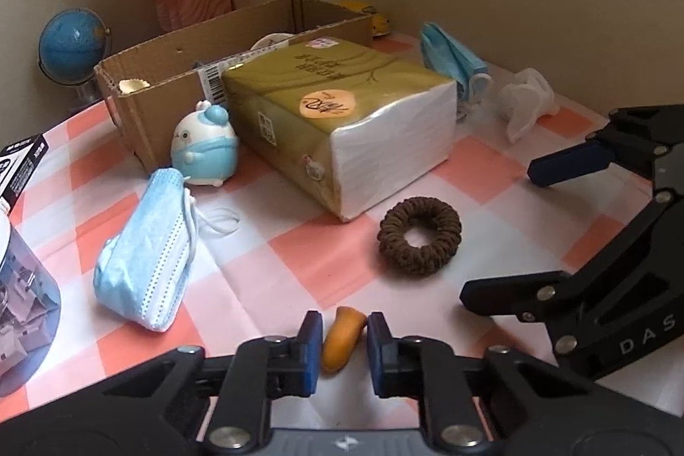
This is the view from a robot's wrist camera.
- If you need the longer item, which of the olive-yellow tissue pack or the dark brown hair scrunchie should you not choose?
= the dark brown hair scrunchie
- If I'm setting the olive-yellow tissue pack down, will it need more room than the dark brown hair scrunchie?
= yes
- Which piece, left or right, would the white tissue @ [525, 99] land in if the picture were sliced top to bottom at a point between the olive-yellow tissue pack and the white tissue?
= right
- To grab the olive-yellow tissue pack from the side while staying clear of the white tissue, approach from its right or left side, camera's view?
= left
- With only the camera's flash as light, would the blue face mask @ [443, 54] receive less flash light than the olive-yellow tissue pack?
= yes
